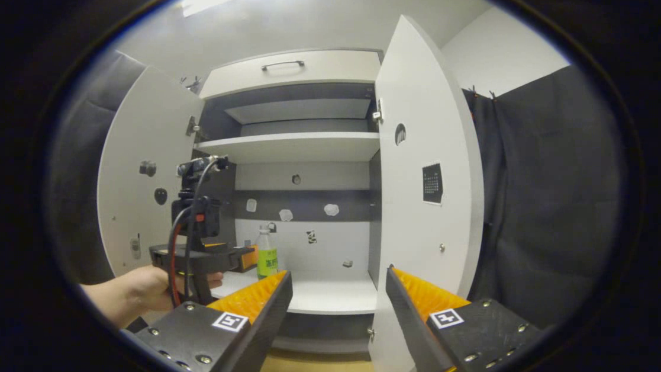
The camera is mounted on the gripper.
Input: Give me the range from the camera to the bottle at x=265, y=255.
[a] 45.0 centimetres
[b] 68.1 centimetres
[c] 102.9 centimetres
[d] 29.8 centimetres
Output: a
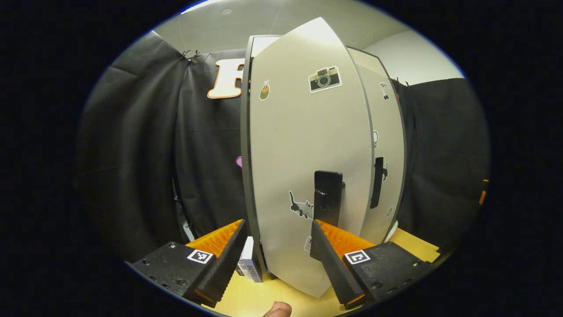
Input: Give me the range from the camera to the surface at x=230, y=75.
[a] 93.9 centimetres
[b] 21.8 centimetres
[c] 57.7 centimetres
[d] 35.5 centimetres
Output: c
